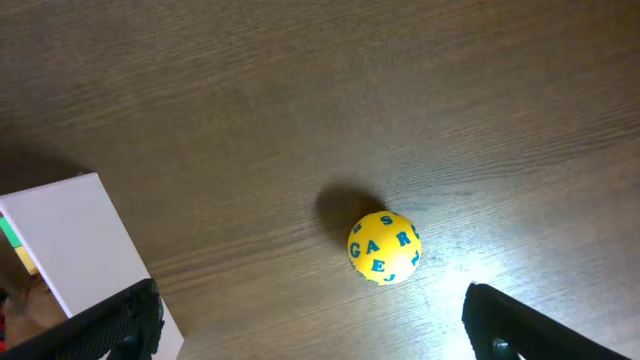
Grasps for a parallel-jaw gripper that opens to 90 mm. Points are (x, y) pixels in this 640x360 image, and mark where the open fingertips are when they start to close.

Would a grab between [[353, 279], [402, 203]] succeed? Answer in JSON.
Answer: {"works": true}

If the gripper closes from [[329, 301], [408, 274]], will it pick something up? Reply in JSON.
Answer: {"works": false, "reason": "slips"}

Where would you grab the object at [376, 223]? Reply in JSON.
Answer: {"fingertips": [[344, 273], [417, 212]]}

